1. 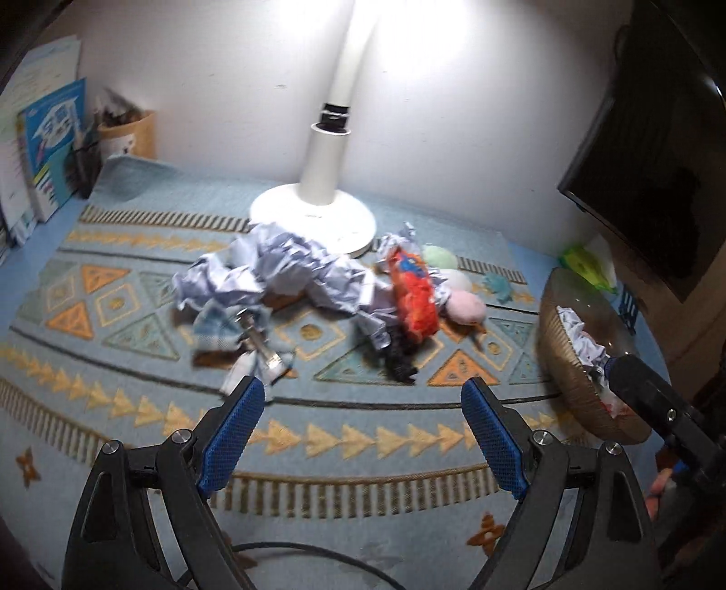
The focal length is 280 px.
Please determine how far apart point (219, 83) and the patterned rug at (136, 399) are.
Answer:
About 0.377 m
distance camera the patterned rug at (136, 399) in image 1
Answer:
About 0.150 m
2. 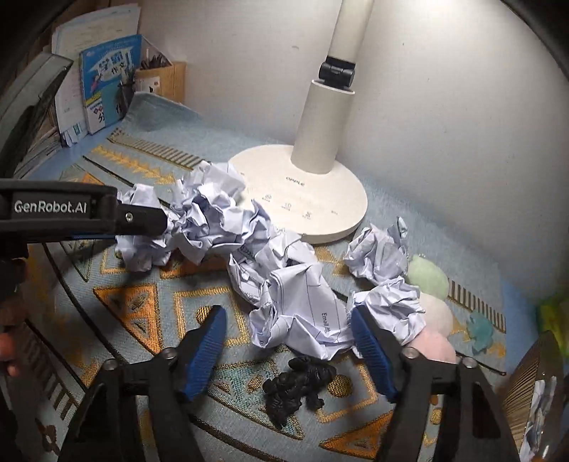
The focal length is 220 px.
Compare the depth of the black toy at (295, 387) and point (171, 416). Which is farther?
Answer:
The black toy at (295, 387)
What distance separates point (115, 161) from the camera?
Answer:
About 0.217 m
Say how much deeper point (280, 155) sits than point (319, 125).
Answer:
About 0.055 m
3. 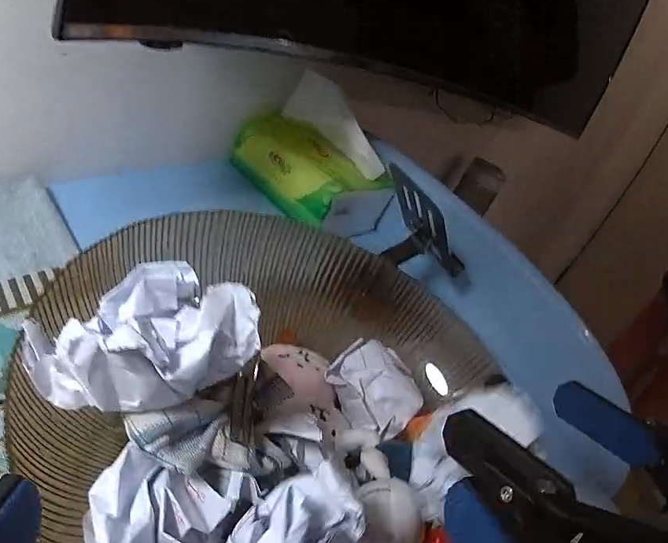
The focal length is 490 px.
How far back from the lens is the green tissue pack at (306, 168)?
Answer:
About 0.402 m
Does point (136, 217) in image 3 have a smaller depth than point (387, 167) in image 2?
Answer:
Nope
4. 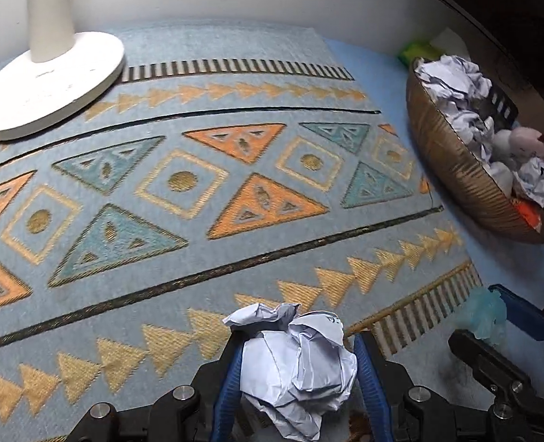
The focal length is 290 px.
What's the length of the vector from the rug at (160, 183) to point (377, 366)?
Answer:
About 0.154 m
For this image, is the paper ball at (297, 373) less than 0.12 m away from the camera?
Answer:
Yep
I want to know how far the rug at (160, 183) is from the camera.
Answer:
About 0.172 m
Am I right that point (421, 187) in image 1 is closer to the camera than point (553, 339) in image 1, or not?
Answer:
Nope
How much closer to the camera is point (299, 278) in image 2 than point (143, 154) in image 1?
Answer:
0.141 m
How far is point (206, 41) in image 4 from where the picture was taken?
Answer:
About 0.273 m
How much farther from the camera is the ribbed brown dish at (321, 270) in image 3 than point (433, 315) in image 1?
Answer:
0.071 m
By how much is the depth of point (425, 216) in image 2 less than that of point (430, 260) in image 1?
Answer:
0.052 m
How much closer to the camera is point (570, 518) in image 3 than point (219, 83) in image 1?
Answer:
0.147 m
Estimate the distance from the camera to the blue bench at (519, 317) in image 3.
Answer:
About 0.393 m
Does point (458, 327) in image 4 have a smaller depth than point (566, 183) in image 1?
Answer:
Yep
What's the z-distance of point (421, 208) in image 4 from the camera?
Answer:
About 0.235 m
